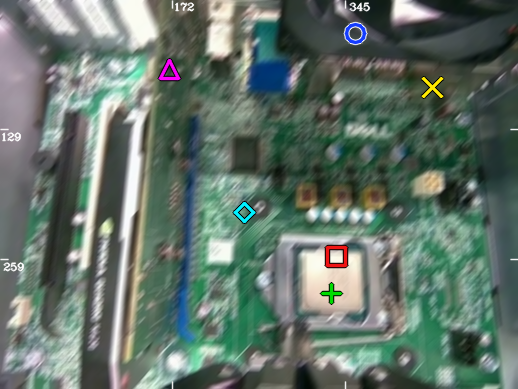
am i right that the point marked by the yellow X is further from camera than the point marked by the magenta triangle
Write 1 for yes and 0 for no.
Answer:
1
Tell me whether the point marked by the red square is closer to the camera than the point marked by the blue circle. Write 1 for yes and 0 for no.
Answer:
0
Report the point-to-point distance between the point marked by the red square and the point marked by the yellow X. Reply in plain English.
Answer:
Around 4.1 in.
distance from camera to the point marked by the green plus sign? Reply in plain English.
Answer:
6.3 in or so.
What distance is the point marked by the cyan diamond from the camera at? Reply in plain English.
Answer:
6.7 in or so.
